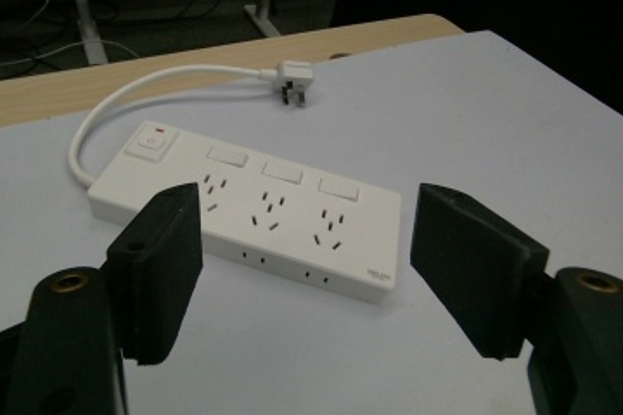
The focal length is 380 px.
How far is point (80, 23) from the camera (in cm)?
148.0
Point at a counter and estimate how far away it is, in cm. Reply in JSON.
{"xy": [476, 130], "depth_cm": 39.2}
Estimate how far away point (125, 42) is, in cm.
151.5
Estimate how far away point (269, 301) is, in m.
0.246
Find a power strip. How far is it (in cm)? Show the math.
Position in the image: (262, 215)
Opposite edges: (108, 166), (397, 252)
Apparent size = sqrt((397 - 108)^2 + (252 - 166)^2) = 302 px
True size ≈ 21.1 cm
Distance from the camera = focal length * true size / apparent size = 380 * 21.1 / 302 = 26.5 cm
